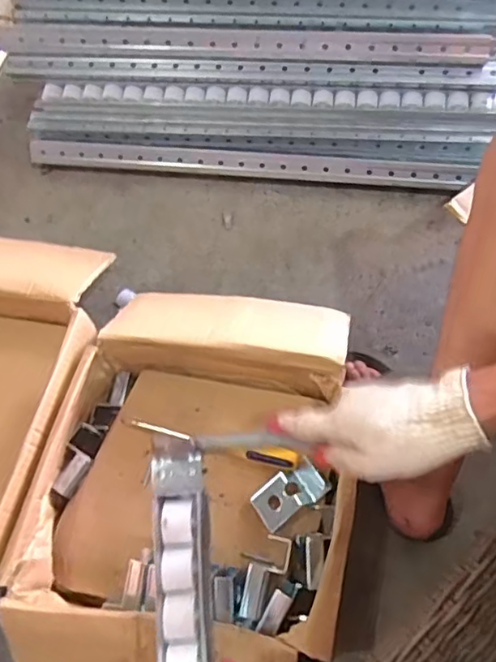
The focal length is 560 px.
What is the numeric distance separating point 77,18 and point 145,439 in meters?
0.76

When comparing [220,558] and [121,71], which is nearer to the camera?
[220,558]

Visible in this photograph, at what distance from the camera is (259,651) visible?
1.844 feet

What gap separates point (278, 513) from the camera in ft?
2.08

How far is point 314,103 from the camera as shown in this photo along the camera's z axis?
879 mm

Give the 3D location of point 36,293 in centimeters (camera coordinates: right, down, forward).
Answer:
(-27.6, -5.2, 74.8)

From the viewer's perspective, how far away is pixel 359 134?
88.1cm

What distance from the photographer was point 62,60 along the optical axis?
957mm

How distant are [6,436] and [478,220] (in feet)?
2.06

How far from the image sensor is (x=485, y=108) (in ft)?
2.71

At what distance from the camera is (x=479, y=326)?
538 mm

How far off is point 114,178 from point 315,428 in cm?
69.1

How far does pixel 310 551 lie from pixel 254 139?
635mm

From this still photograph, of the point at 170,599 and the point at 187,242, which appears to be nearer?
the point at 170,599

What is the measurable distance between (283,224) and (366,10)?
0.36 meters

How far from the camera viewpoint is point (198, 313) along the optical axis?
74.7 centimetres

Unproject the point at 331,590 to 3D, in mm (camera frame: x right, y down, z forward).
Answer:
(83, 248, 565)

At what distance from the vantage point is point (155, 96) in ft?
3.07

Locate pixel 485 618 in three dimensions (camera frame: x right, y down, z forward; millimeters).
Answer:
(193, 231, 468)

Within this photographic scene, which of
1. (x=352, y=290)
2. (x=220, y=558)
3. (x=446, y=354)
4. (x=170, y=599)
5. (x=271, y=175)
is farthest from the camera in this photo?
(x=271, y=175)

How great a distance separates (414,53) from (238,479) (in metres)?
0.67

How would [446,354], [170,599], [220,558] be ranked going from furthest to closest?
[220,558]
[446,354]
[170,599]

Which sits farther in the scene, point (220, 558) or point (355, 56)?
point (355, 56)
